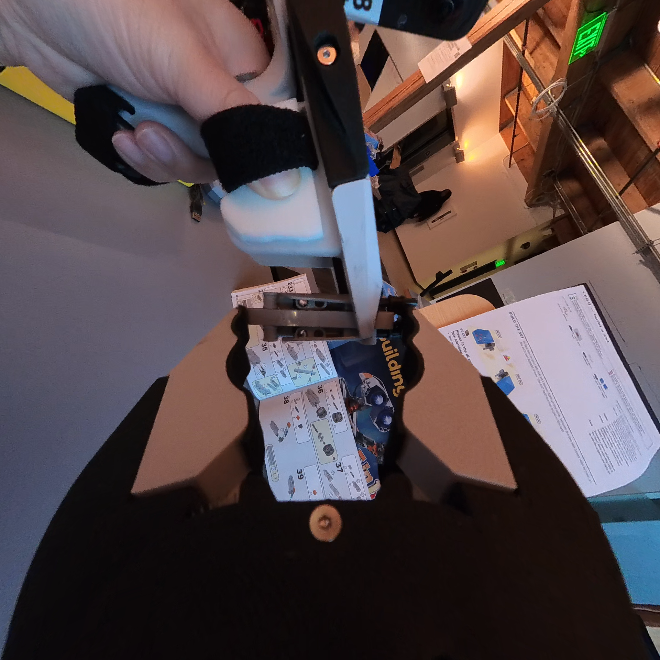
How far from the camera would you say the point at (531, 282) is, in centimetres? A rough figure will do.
389 centimetres
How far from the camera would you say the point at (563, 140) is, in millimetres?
4235 millimetres
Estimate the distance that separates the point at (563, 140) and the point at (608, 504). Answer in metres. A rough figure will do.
5.07 metres
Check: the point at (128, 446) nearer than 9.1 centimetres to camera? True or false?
true
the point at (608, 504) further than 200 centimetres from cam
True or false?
true
